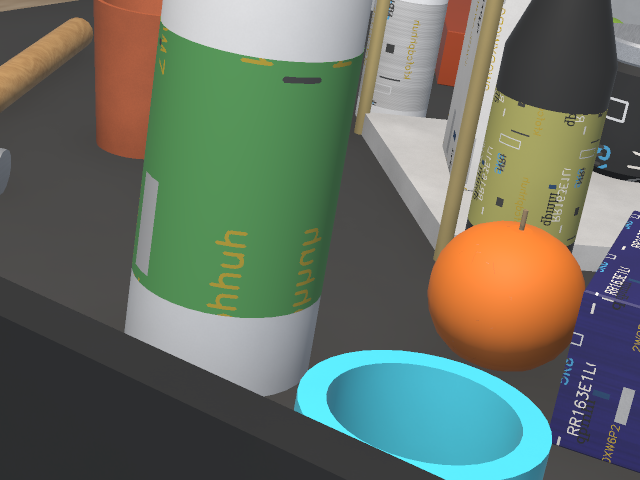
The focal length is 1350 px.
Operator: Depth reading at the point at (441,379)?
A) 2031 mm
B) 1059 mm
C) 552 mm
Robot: C
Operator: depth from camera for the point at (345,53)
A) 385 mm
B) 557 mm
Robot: B
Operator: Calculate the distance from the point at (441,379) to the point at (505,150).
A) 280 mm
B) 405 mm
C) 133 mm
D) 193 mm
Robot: D
